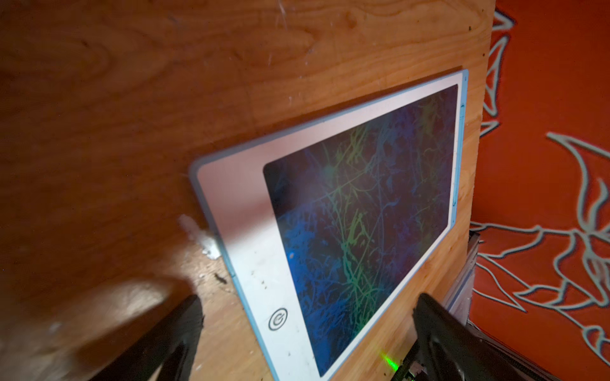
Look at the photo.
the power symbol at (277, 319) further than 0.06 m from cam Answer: yep
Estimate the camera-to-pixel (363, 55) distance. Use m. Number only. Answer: 0.134
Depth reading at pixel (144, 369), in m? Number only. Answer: 0.066
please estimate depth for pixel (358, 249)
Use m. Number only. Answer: 0.167
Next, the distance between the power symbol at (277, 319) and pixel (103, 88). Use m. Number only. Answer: 0.129
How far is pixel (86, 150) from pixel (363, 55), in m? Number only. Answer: 0.140
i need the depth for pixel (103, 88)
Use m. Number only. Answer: 0.066
